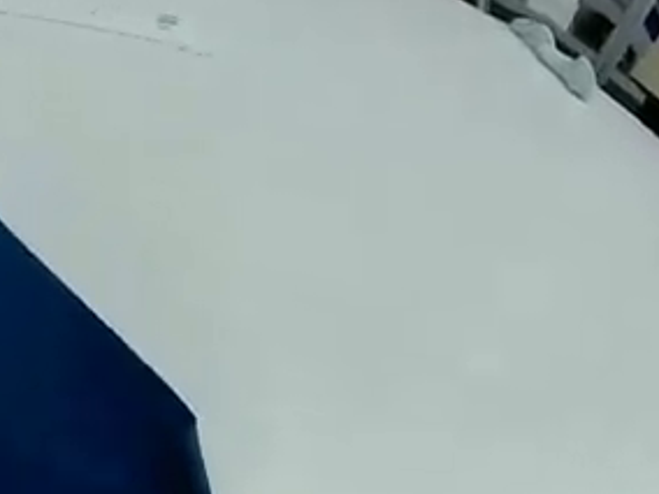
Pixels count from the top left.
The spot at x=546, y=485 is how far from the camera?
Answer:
around 6.8 inches
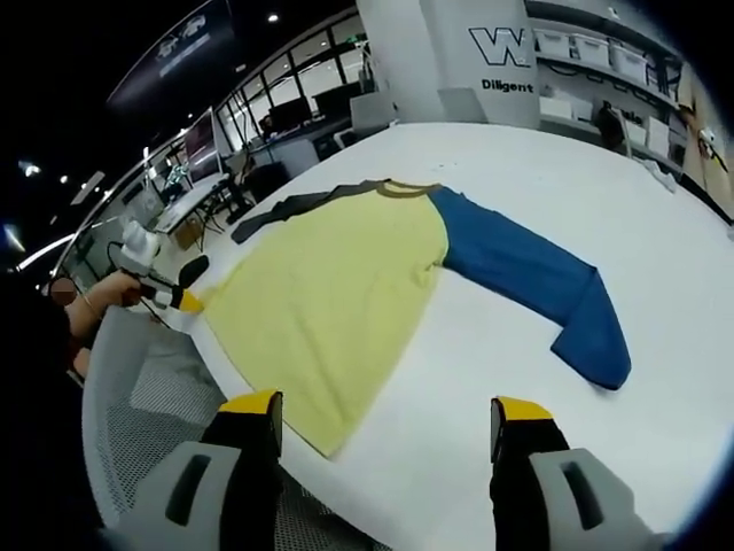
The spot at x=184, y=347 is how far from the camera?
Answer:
around 11.3 inches
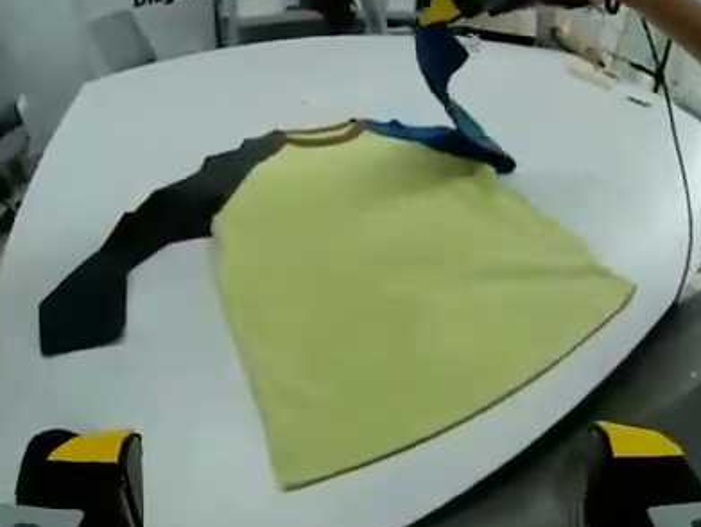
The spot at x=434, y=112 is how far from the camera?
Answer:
around 24.3 inches
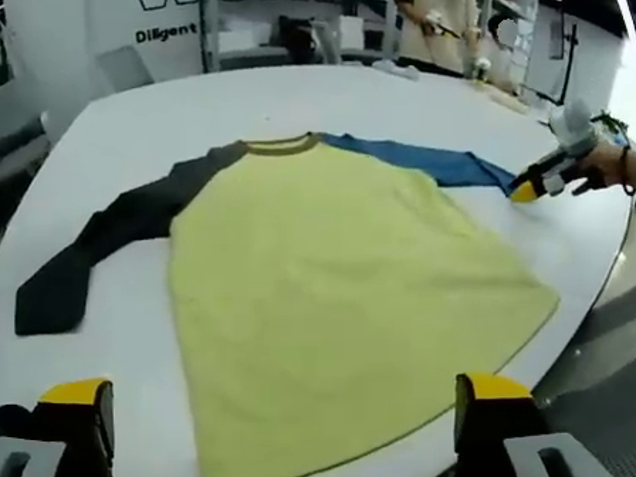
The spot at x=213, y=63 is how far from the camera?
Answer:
around 67.9 inches
